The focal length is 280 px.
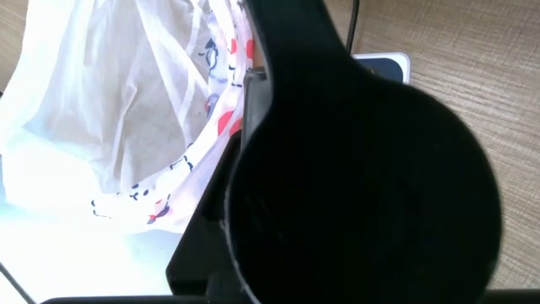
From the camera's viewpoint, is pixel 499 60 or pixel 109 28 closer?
pixel 499 60

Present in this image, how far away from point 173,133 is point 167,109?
0.096 feet

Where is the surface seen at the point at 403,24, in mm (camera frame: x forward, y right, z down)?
(213, 106, -98)

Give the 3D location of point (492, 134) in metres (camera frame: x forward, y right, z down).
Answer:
(0.186, 0.153, -0.011)

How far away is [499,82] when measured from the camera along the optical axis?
0.19m

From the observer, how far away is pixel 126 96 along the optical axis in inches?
12.68

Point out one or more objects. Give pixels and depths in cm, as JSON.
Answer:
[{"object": "scanner", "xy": [384, 62], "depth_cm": 15.7}]

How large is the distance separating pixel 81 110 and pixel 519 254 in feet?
1.38

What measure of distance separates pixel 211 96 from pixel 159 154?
0.285 ft

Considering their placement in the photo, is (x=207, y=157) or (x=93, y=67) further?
(x=93, y=67)

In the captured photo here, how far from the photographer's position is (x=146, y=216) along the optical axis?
227 mm

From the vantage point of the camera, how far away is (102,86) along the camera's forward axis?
0.32 m

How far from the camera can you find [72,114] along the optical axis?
12.35 inches

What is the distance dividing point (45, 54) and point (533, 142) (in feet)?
1.40

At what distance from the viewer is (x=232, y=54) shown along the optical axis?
19.2 cm

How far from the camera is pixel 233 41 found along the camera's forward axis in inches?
7.50

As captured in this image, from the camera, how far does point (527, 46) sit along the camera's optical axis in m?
0.18
